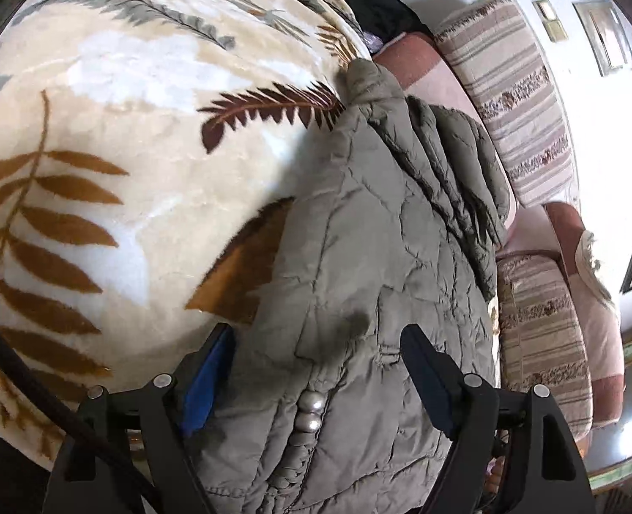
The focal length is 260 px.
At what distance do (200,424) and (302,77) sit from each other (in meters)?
0.300

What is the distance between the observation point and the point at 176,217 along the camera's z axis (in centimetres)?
11.0

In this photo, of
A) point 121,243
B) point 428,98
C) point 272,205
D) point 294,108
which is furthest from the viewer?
point 428,98

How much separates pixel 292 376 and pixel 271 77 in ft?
0.777

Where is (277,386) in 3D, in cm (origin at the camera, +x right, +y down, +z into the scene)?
(-1.6, 5.3, 9.8)

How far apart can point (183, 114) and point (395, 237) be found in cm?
17.6

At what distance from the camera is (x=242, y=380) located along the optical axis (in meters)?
0.094

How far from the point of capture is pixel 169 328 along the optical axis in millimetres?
96

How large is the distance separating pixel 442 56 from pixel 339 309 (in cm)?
72.8

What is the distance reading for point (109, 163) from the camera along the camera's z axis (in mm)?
88

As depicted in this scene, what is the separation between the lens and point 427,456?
0.163 m

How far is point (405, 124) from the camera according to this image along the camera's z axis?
0.825 feet

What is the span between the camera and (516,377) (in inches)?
23.14

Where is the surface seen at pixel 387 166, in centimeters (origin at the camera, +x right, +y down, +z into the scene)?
(6.5, -8.3, 22.2)

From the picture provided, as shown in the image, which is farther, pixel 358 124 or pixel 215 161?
pixel 358 124

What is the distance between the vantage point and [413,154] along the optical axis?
25.5 centimetres

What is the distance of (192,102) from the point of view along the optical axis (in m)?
0.130

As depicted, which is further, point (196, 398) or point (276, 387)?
point (276, 387)

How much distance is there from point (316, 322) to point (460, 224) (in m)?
0.332

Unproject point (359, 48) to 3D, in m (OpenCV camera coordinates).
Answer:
(0.092, -0.447, 0.422)

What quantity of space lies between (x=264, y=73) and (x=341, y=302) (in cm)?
20.6

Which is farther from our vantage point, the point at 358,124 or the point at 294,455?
the point at 358,124

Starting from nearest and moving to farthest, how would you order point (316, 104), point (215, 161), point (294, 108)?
1. point (215, 161)
2. point (294, 108)
3. point (316, 104)
